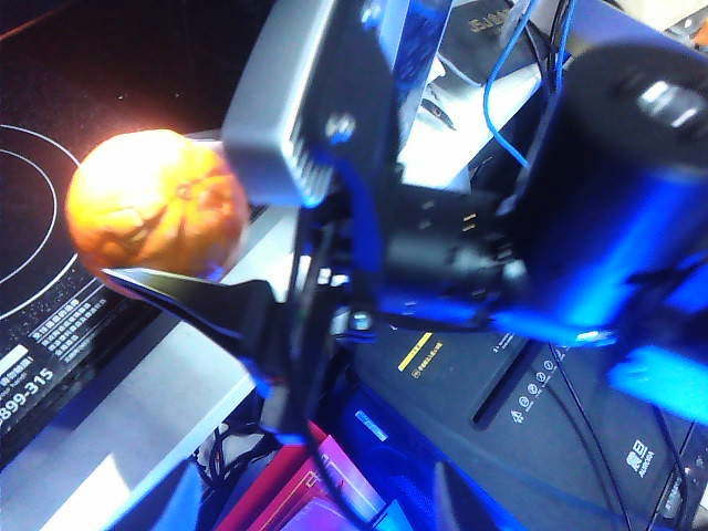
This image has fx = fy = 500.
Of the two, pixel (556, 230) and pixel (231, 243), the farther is pixel (231, 243).
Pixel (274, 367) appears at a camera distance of 6.7 in.
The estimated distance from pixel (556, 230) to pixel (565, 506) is 20.8 in.
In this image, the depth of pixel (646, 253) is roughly 5.7 in.
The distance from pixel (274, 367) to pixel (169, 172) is 3.8 in.
